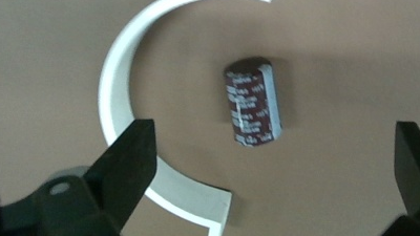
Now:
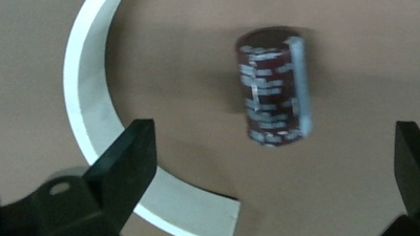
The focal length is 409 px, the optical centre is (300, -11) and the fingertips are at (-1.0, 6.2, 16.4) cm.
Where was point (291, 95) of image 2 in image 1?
[263, 108]
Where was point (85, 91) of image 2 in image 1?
[115, 108]
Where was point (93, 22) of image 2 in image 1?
[121, 57]
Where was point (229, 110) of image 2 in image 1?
[220, 119]
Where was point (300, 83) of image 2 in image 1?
[270, 99]
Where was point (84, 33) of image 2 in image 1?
[114, 65]
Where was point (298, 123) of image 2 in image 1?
[270, 128]
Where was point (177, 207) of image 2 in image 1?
[182, 195]
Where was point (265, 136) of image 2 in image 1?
[245, 139]
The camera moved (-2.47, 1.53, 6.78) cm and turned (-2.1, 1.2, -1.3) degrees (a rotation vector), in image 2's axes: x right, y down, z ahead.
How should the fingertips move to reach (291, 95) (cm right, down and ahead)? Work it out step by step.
In image 1: (263, 108)
Lens distortion: small
Corrected for the turn = (263, 108) rotated by (2.1, -1.2, 1.3) degrees = (252, 91)
Parallax in x = 252 - 291 = -39 px
Pixels from centre = 252 - 300 = -48 px
Depth = (focal length × move right - pixels from centre × move ahead) / parallax = (409 × (-2.47) - (-48) × 6.78) / (-39) = (-1010.23 - (-325.44)) / (-39) = -684.79 / (-39) = 17.6 cm
Right of the camera = (x - centre x) × depth / focal length = (291 - 300) × 17.6 / 409 = -0.4 cm
Down from the camera = (y - centre y) × depth / focal length = (95 - (-11)) × 17.6 / 409 = 4.6 cm
From the fingertips = (right, down, depth) - fingertips = (-0.4, 4.6, 17.6) - (-1.0, 6.2, 16.4) = (0.6, -1.6, 1.2) cm
Would closing now pinch that exact spot? maybe
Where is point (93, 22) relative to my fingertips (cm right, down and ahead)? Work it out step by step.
In image 1: (121, 57)
Lens distortion: small
Corrected for the turn = (121, 57) rotated by (2.1, -1.2, 1.3) degrees = (110, 38)
Parallax in x = 110 - 93 = 17 px
Pixels from centre = 110 - 300 = -190 px
Depth = (focal length × move right - pixels from centre × move ahead) / parallax = (409 × (-2.47) - (-190) × 6.78) / 17 = (-1010.23 - (-1288.2)) / 17 = 277.97 / 17 = 16.4 cm
Right of the camera = (x - centre x) × depth / focal length = (93 - 300) × 16.4 / 409 = -8.3 cm
Down from the camera = (y - centre y) × depth / focal length = (22 - (-11)) × 16.4 / 409 = 1.3 cm
From the fingertips = (right, down, depth) - fingertips = (-8.3, 1.3, 16.4) - (-1.0, 6.2, 16.4) = (-7.3, -4.9, 0.0) cm
Would closing now pinch that exact spot? no
